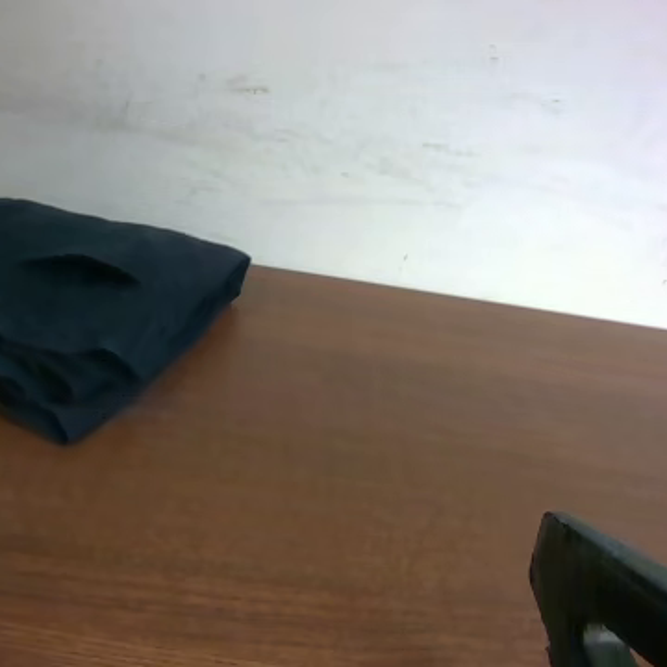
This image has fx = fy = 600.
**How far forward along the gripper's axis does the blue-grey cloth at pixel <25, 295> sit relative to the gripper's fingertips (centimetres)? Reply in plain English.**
The axial distance from the jaws to the blue-grey cloth at pixel <25, 295> is 32.7 centimetres.

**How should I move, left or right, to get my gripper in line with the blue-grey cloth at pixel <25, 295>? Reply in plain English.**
The blue-grey cloth at pixel <25, 295> is positioned to the gripper's left.

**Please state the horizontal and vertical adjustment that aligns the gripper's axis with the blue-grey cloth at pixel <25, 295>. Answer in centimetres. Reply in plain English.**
The in-plane displacement from the gripper axis to the blue-grey cloth at pixel <25, 295> amounts to 15.9 centimetres left and 9.2 centimetres down.

